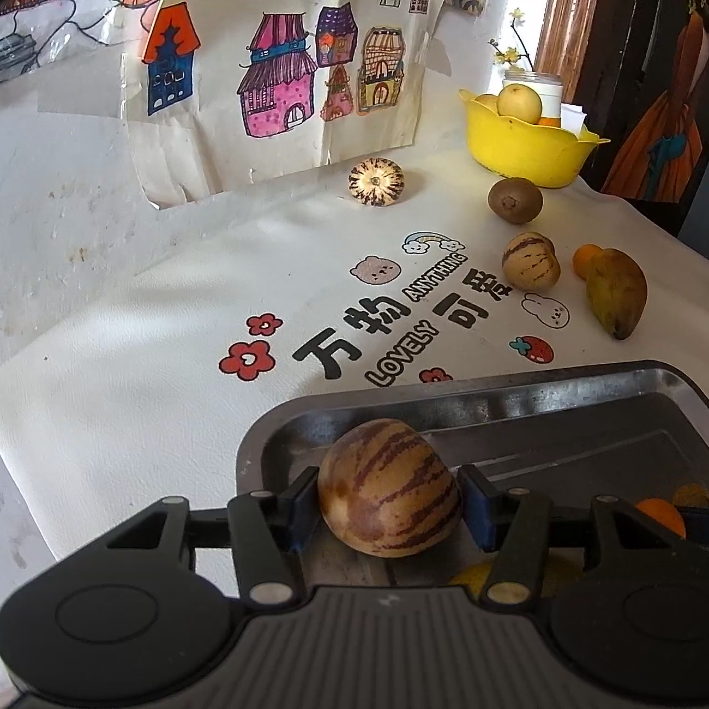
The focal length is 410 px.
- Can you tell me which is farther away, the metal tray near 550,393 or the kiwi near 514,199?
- It's the kiwi.
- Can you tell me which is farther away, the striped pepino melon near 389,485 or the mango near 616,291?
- It's the mango.
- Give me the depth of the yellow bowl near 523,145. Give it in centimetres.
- Maybe 42.3 centimetres.
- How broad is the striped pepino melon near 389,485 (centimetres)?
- 4.4 centimetres or so.
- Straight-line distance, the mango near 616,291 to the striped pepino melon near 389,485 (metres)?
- Looks like 0.246 metres.
